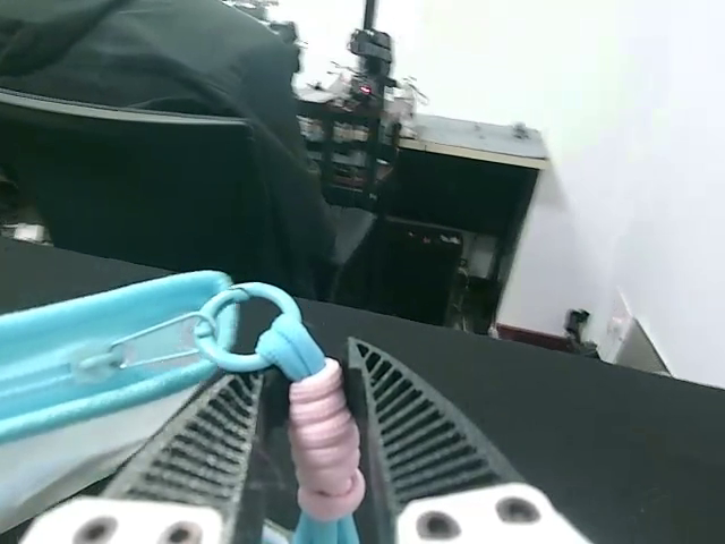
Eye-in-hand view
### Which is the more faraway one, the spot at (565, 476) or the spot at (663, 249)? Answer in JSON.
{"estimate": "spot at (663, 249)"}

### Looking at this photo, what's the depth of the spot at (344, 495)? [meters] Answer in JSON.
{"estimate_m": 0.122}

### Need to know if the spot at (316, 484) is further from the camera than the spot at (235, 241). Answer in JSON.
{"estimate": false}

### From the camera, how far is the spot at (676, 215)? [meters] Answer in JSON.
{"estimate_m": 1.226}

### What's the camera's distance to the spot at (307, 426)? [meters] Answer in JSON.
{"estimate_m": 0.119}

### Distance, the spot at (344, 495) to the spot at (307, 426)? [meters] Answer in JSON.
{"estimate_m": 0.020}

